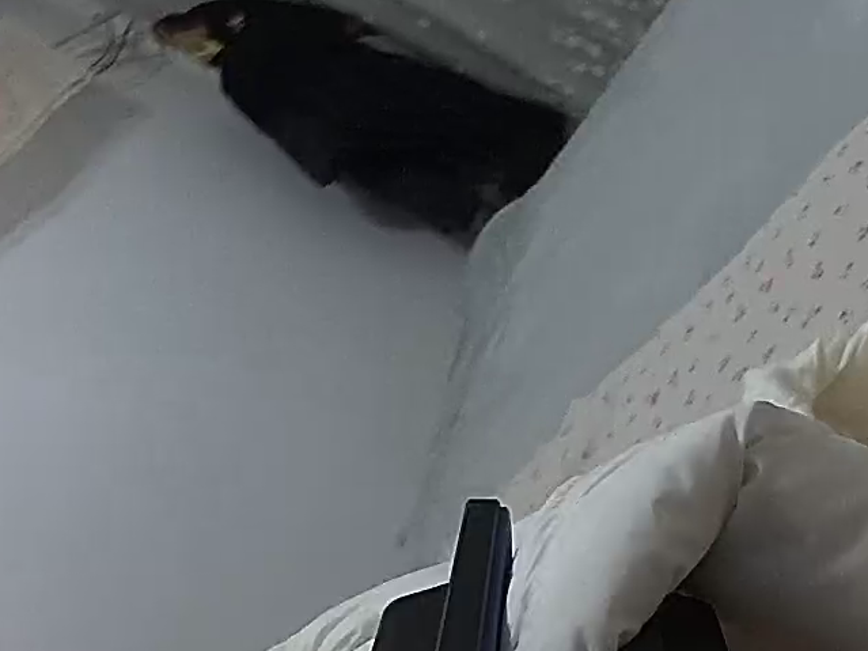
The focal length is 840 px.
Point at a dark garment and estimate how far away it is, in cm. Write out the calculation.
Pixel: (428, 144)
Edges: (342, 181), (400, 53)
Size in pixels = √((400 − 342)² + (181 − 53)²) = 141 px
Real size ≈ 40.4 cm
Distance = focal length × real size ÷ size in pixels = 840 × 40.4 ÷ 141 = 240.7 cm
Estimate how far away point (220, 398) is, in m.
1.910
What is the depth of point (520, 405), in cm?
110.5
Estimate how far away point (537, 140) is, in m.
2.487
